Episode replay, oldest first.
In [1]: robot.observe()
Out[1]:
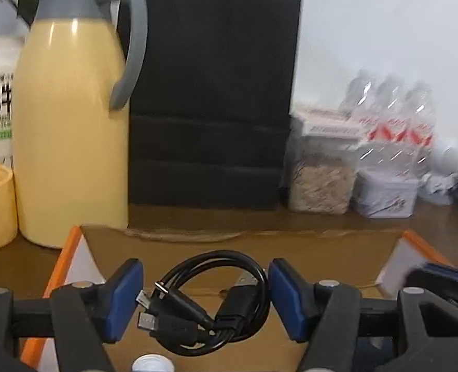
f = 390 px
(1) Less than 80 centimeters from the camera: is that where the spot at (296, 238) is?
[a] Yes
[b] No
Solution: a
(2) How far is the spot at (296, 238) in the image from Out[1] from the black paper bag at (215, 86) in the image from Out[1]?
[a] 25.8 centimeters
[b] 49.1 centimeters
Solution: a
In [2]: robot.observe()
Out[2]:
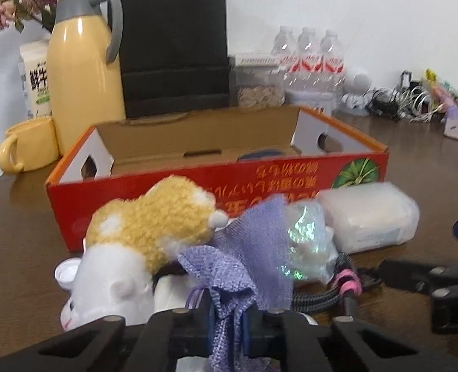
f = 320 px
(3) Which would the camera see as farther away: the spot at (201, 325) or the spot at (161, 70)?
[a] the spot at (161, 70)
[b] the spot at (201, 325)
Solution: a
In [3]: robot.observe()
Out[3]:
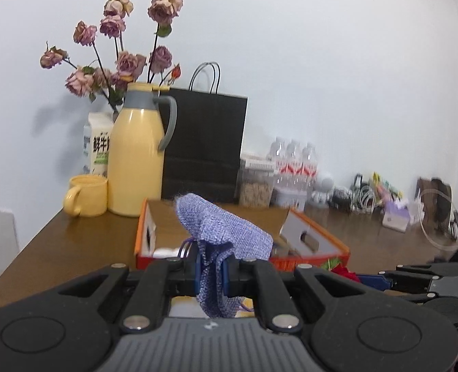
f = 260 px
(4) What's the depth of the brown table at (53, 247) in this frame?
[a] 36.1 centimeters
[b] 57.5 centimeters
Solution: a
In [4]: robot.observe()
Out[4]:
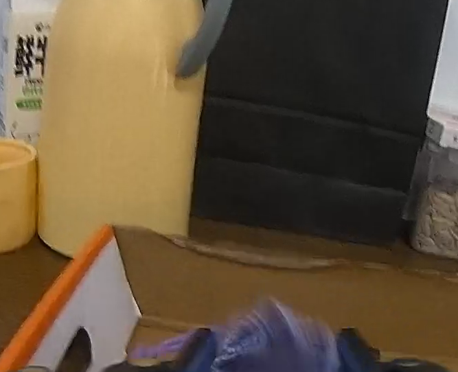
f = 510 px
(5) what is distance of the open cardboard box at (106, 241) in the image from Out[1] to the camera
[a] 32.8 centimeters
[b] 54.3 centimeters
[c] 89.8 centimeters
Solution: a
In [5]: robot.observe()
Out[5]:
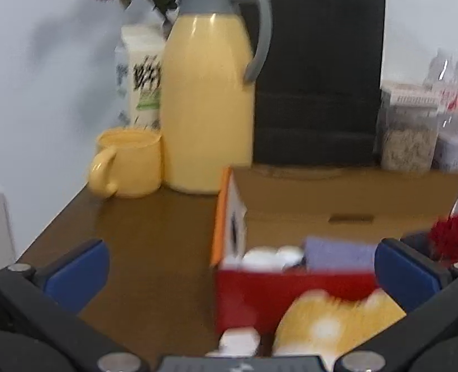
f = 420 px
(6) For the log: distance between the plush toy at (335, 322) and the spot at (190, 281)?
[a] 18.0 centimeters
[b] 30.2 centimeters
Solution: a
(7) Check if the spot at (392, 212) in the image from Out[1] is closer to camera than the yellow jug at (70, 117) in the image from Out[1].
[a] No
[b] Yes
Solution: a
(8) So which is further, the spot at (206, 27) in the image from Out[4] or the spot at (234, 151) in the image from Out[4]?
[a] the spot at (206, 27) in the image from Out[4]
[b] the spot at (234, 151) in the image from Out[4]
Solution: b
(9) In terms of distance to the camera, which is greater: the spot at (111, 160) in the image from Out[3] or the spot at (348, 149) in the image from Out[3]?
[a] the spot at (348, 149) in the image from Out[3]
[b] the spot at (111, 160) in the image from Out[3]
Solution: a
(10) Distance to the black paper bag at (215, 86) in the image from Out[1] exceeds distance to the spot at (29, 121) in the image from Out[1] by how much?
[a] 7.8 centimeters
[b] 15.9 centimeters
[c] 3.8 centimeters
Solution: b
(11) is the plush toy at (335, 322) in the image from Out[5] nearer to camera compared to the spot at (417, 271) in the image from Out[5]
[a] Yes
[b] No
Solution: b
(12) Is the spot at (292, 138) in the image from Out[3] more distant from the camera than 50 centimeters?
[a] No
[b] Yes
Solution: b
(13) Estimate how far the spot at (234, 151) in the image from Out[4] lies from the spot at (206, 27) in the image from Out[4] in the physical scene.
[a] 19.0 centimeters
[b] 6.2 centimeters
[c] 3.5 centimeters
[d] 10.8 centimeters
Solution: a
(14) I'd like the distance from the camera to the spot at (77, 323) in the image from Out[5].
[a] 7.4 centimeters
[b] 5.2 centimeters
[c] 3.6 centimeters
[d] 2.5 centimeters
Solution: a
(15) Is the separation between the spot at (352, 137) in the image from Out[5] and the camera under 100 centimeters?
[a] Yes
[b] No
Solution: a
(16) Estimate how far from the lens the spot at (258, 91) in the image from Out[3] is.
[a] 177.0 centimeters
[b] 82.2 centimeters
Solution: b
